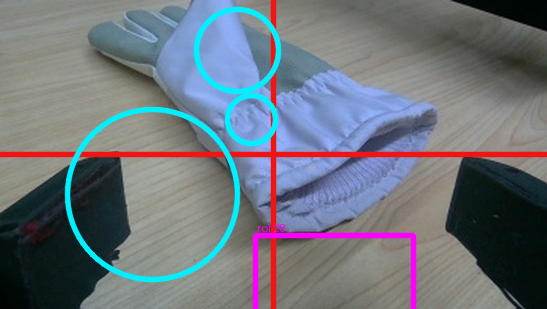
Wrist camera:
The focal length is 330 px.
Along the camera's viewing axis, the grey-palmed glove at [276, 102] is 168 millimetres out.
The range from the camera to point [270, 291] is 127 millimetres.
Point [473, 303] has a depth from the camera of 132 millimetres.
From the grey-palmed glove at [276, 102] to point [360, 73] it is 125 millimetres.
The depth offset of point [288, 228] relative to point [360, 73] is -129 millimetres.
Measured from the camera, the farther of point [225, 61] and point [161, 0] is point [161, 0].
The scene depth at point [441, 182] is 182 millimetres.
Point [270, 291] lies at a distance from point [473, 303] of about 80 millimetres.
